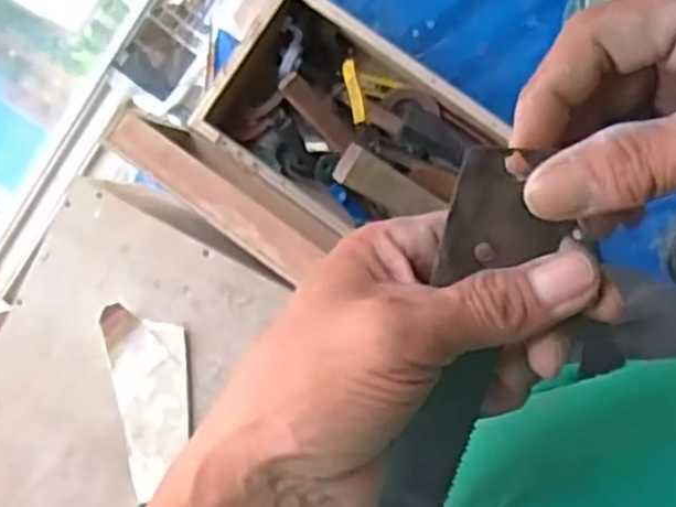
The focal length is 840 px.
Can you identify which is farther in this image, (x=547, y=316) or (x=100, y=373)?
(x=100, y=373)

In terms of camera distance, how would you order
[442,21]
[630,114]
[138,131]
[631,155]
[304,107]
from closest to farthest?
[631,155] < [630,114] < [138,131] < [304,107] < [442,21]

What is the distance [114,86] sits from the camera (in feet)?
4.61

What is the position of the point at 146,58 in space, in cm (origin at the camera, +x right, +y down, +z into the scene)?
(-32.5, -33.0, 140.8)

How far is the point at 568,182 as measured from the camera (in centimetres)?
27.0

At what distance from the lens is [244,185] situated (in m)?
1.27

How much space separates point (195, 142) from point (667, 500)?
3.485 feet

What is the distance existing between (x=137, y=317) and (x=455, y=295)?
80.4cm

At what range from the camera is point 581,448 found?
31.8 cm

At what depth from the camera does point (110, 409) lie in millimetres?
1032

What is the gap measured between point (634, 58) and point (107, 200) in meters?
0.86

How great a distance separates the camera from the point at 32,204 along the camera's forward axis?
146.3cm

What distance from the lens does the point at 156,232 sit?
1048 millimetres

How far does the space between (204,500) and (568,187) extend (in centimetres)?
15.9

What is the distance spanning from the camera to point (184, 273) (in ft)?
3.42

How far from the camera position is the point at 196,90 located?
1.41 metres

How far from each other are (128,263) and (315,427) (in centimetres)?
82.4

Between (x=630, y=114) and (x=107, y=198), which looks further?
(x=107, y=198)

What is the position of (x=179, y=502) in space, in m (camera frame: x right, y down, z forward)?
(-0.054, 0.084, 0.282)

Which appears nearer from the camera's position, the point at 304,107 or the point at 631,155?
the point at 631,155

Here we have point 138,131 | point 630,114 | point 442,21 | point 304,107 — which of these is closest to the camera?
point 630,114

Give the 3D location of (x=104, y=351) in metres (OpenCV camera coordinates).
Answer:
(-0.288, 0.120, 1.020)

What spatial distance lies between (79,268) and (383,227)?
0.81 metres
